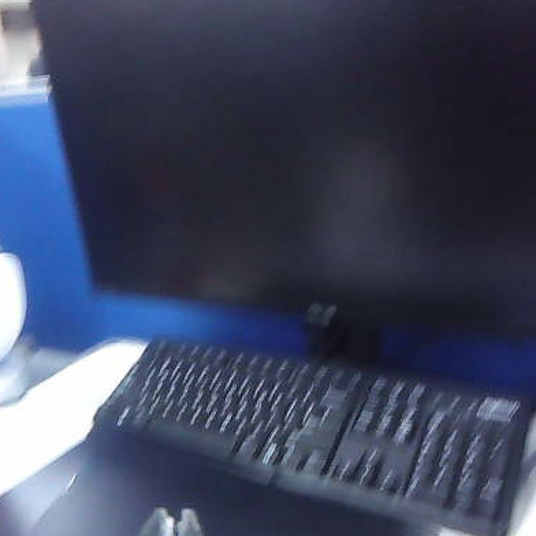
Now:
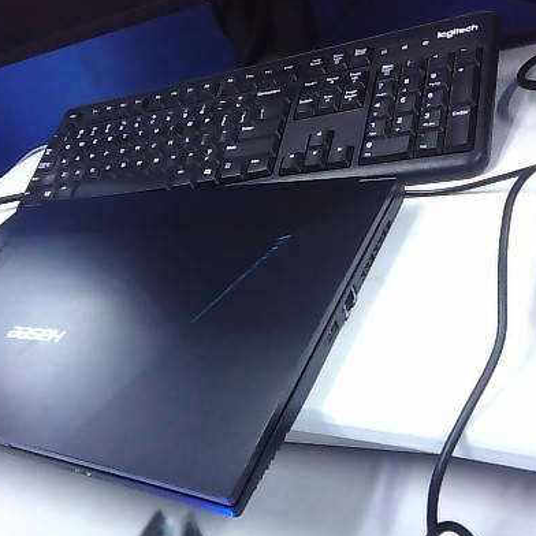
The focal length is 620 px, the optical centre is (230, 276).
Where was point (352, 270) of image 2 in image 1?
out of view
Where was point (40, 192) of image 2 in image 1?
[117, 412]
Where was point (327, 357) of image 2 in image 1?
out of view
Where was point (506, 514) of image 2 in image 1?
out of view
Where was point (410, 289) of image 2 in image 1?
out of view
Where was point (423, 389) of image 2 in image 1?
out of view
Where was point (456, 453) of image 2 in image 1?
out of view
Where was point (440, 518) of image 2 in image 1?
out of view
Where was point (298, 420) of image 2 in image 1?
out of view
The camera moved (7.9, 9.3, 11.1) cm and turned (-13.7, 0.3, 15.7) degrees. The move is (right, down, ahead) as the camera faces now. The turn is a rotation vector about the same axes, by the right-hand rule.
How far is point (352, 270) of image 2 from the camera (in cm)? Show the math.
Same point in image 1: out of view, so can't triangulate
Depth by eye: about 33.2 cm
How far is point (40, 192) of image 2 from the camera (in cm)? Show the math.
Same point in image 1: (117, 412)
Lens distortion: small
With the camera's turn undone = (117, 412) rotated by (13.7, -0.3, -15.7) degrees = (137, 289)
Parallax in x = 137 - 40 = 97 px
Pixels from centre = 137 - 230 = -93 px
Depth = (focal length * move right - pixels from centre * move ahead) / parallax = (620 * 7.9 - (-93) * 11.1) / 97 = (4898 - (-1032.3)) / 97 = 5930.3 / 97 = 61.1 cm
